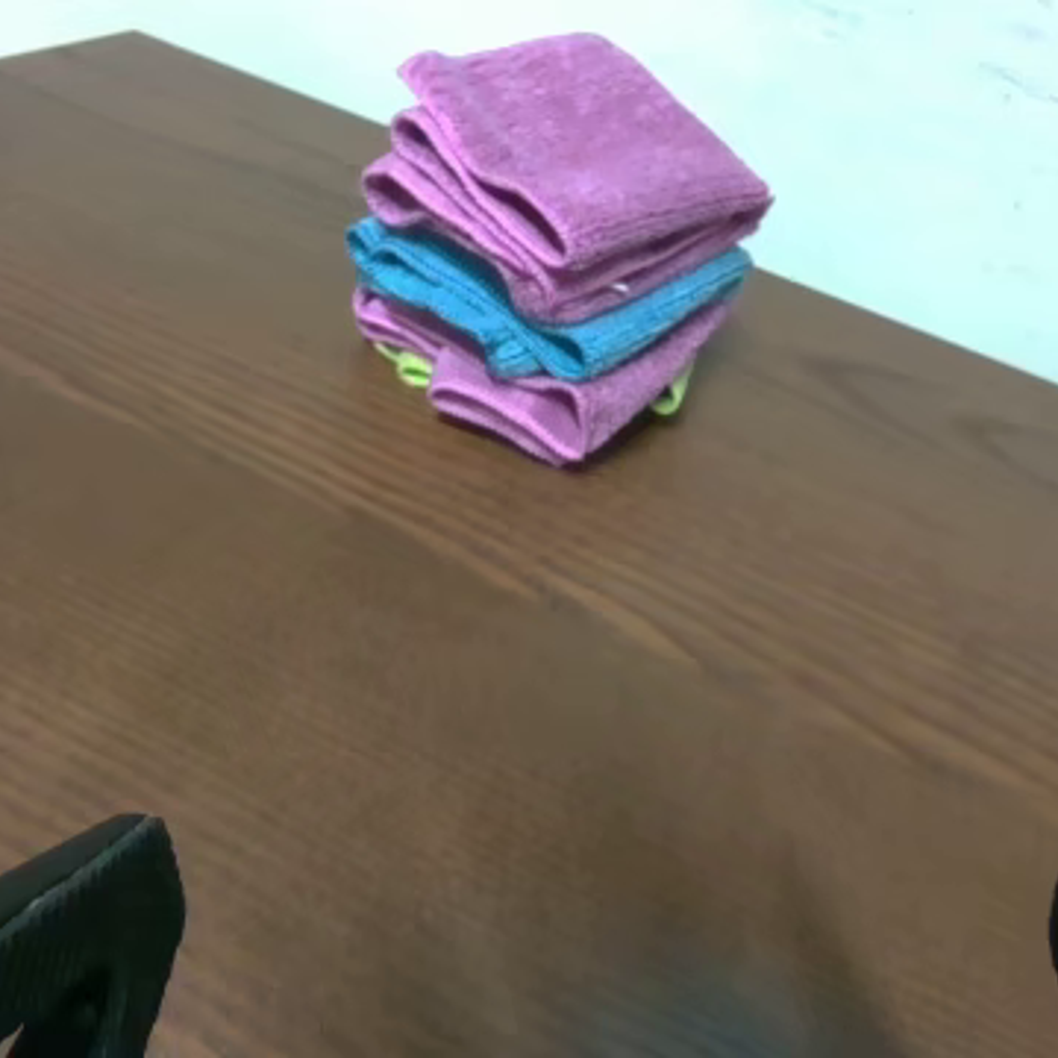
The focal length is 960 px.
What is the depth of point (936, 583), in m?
0.401
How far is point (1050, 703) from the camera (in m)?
0.362
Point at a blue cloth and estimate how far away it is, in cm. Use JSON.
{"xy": [415, 268], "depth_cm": 36.4}
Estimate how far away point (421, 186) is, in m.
0.344
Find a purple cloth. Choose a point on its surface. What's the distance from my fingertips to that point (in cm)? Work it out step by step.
Where the fingertips would meet: at (601, 869), depth: about 9.5 cm
Purple cloth: at (559, 166), depth: about 35.1 cm
Ahead = object depth - fingertip depth = 35.1 - 9.5 = 25.6 cm
Right of the fingertips: about -1.8 cm
Down from the fingertips: about -16.8 cm
Distance = sqrt(ahead^2 + right^2 + down^2) = sqrt(25.6^2 + (-1.8)^2 + (-16.8)^2) = 30.7 cm
